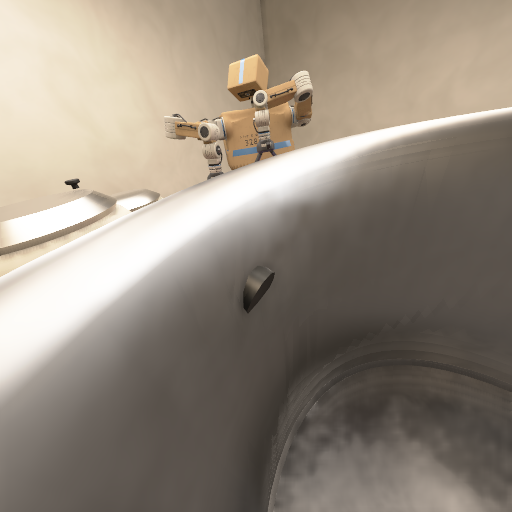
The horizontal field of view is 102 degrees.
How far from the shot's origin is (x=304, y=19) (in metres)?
2.702

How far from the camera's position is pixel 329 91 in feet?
9.660

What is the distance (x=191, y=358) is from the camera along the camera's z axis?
95 mm

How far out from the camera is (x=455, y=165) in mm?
214

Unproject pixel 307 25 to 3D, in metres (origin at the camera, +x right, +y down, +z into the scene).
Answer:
(0.682, -3.051, 2.716)

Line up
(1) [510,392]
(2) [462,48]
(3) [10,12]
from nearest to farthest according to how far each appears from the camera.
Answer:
(1) [510,392], (3) [10,12], (2) [462,48]

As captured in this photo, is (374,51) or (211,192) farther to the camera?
(374,51)

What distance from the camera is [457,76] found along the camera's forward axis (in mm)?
2268

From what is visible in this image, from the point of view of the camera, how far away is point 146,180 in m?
2.073

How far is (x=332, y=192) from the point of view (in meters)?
0.186

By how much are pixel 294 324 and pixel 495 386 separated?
16.52 inches

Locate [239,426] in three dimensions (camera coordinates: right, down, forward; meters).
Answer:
(-0.013, 0.130, 0.157)

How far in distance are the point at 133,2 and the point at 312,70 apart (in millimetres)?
2261

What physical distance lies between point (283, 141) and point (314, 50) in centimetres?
270.9

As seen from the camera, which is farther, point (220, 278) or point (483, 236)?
point (483, 236)

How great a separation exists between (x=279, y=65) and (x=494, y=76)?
8.376ft

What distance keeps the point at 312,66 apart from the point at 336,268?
12.651ft

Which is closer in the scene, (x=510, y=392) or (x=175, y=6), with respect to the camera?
(x=510, y=392)

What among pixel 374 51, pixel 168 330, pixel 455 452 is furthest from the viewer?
pixel 374 51

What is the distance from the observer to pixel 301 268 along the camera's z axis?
0.198 metres

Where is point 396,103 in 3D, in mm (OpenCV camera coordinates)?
(1805, -1959, 2636)

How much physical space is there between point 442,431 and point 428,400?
42 millimetres

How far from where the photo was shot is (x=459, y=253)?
269mm
